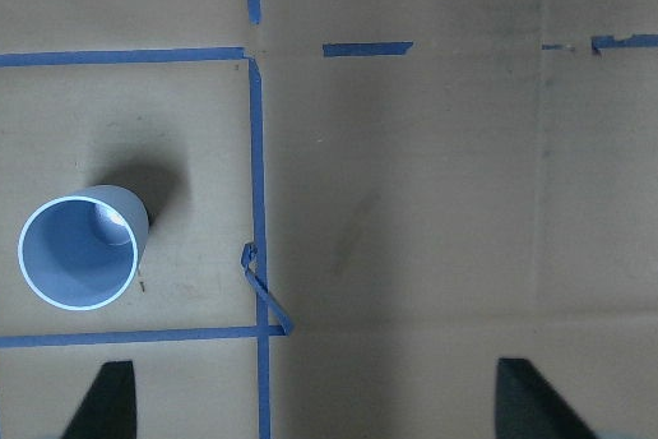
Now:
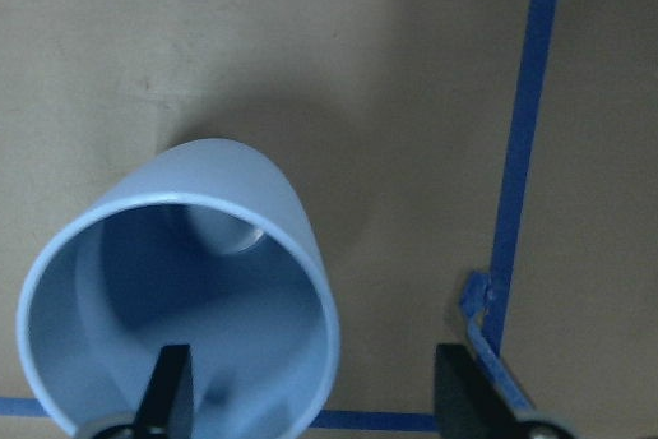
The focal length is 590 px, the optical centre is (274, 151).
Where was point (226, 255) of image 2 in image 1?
[118, 245]
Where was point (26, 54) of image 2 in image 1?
[17, 152]
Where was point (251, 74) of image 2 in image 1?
[125, 154]
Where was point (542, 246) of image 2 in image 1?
[278, 228]
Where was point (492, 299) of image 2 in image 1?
[257, 258]
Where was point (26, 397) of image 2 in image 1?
[20, 335]
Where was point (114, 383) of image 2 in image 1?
[59, 285]
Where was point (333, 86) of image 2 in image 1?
[165, 157]
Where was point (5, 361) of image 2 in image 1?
[8, 315]
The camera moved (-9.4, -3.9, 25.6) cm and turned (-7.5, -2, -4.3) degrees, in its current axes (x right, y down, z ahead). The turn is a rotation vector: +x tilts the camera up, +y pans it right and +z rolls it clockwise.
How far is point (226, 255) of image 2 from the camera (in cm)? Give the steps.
Match in image 1: (118, 245)
Lens distortion: small
Without the rotation = (118, 245) rotated by (7.5, 2, 4.3) degrees = (138, 156)
Parallax in y = 156 - 255 = -99 px
Pixels from centre = 156 - 151 = 5 px
Depth = (focal length · move down - pixels from centre · move ahead) / parallax = (590 · (-3.9) - 5 · 25.6) / (-99) = (-2301 - 128) / (-99) = -2429 / (-99) = 24.5 cm
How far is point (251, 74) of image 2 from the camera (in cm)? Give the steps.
Match in image 1: (125, 154)
Lens distortion: small
Without the rotation = (125, 154) rotated by (7.5, 2, 4.3) degrees = (149, 66)
Parallax in x = 149 - 251 = -102 px
Pixels from centre = 149 - 274 = -125 px
Depth = (focal length · move right - pixels from centre · move ahead) / parallax = (590 · (-9.4) - (-125) · 25.6) / (-102) = (-5546 - (-3200)) / (-102) = -2346 / (-102) = 23.0 cm
